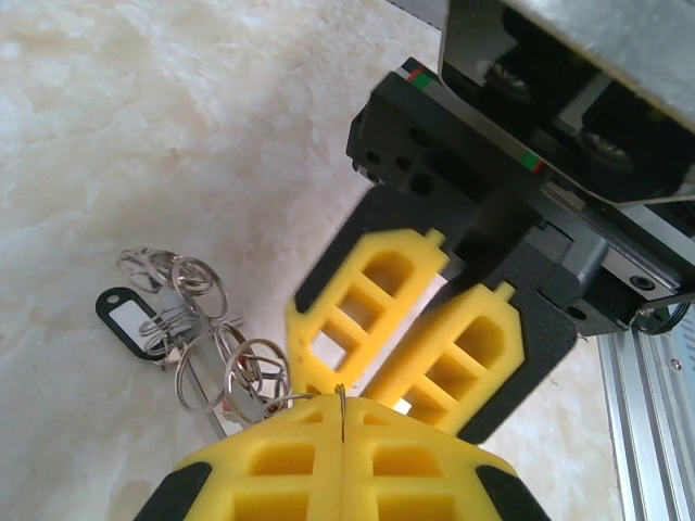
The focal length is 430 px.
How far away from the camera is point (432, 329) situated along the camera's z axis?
0.106 meters

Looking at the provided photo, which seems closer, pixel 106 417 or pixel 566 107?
pixel 566 107

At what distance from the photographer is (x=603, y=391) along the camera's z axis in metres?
0.322

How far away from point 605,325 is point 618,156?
0.235ft

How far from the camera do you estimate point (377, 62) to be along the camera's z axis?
451 mm

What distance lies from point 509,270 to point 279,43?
0.383m

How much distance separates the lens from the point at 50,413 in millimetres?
192

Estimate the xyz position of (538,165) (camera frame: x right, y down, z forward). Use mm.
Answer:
(49, -24, 105)

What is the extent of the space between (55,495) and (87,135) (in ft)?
0.690

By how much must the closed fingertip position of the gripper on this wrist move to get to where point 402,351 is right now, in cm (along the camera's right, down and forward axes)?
(1.6, -1.1, 1.9)

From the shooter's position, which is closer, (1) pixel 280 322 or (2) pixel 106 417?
(2) pixel 106 417

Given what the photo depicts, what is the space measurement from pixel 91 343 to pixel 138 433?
0.169 feet

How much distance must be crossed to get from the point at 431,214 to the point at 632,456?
0.308 meters

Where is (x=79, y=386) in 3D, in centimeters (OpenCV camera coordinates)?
(-12.4, 5.9, 20.1)

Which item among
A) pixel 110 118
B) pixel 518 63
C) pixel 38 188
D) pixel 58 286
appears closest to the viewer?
pixel 518 63

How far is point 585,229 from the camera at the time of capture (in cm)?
10.2

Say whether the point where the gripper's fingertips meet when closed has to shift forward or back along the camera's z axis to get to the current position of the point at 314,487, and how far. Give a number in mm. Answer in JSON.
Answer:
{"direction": "back", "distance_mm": 35}

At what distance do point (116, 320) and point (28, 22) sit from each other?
0.246 meters

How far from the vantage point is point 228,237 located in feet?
0.899

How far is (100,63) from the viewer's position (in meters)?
0.310

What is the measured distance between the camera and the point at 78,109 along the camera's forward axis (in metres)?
0.283

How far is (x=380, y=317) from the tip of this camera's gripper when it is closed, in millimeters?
26

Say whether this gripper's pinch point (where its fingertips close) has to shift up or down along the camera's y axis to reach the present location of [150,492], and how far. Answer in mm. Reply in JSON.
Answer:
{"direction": "down", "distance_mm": 69}

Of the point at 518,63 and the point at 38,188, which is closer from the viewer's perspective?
the point at 518,63

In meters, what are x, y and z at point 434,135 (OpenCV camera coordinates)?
(0.023, -0.032, 0.105)

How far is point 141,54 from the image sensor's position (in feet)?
1.085

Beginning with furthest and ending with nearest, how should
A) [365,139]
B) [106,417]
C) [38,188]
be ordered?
[38,188], [106,417], [365,139]
